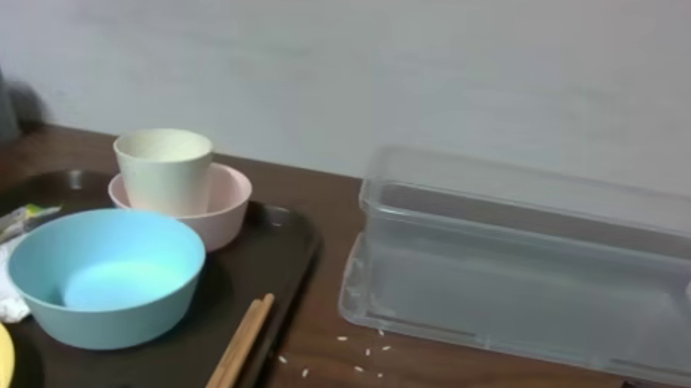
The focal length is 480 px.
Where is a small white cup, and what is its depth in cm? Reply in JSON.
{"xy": [160, 148], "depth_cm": 40.8}
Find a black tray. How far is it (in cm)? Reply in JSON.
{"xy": [262, 264], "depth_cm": 41.9}
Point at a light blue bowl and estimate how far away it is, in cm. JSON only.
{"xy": [104, 267], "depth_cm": 35.9}
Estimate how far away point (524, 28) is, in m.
0.512
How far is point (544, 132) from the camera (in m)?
0.564
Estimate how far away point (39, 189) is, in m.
0.471
